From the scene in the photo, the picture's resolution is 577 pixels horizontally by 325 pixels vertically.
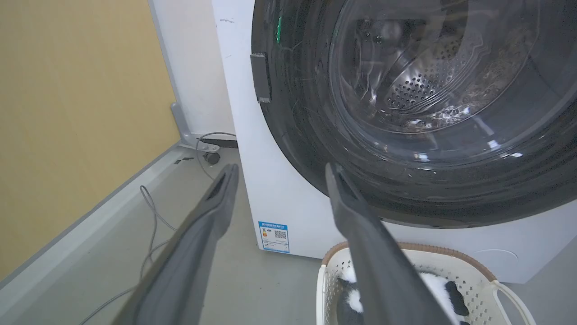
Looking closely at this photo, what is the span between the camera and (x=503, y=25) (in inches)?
10.48

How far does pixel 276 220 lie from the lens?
0.490m

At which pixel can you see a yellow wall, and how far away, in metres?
(67, 112), 0.586 metres

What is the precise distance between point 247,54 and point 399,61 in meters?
0.219

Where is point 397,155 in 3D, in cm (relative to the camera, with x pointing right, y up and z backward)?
(18.3, 0.1, -36.3)

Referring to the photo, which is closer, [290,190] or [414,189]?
[414,189]

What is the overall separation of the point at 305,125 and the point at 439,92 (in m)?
0.213

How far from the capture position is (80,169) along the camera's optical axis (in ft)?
2.099

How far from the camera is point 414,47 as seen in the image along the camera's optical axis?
11.93 inches

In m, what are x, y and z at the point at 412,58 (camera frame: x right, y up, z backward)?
(0.180, 0.141, -0.312)

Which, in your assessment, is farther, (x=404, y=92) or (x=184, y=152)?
(x=184, y=152)

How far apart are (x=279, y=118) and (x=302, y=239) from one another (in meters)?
0.312

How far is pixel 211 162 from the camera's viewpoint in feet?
3.269

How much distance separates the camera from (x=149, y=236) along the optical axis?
67.4cm

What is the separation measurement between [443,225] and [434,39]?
0.282m

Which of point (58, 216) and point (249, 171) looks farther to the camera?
point (58, 216)

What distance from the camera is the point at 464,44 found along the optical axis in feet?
0.954

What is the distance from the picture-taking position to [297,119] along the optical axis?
12.74 inches
